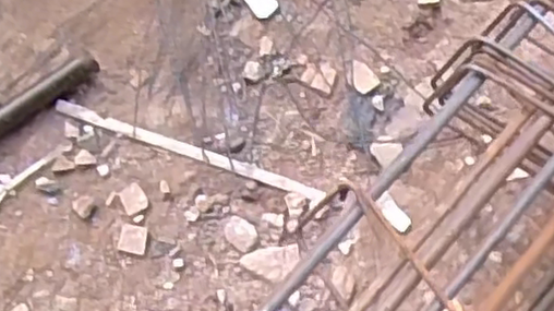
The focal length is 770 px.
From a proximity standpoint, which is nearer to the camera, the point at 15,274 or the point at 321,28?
the point at 15,274

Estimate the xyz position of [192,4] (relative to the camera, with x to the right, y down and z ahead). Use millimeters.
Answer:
(-86, -153, 776)

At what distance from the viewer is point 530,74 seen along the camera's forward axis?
1.834ft

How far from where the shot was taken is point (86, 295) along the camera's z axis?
0.66 m

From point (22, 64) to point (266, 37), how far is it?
24.1 cm

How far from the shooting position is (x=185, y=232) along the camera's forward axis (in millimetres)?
690

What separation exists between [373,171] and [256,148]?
0.11 m

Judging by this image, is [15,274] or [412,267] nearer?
[412,267]

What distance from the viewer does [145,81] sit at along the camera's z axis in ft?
2.42

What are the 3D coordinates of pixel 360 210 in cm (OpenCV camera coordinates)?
(5.5, 3.6, 51.1)

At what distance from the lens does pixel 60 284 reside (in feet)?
2.16

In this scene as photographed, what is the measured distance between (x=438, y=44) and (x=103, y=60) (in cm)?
34.2

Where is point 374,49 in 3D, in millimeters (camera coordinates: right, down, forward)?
(97, -105, 768)

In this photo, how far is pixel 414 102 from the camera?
75.2 centimetres

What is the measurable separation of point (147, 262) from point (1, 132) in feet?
0.58

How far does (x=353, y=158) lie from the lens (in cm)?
72.8

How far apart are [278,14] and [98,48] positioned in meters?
0.18

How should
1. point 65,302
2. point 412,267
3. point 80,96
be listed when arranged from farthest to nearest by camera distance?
point 80,96 > point 65,302 > point 412,267

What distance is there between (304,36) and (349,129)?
11.0cm

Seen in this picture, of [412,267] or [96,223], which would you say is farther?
[96,223]

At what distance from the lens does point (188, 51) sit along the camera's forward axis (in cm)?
75.5

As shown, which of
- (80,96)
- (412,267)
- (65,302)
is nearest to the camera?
(412,267)

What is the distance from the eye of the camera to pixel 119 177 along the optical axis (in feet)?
2.29
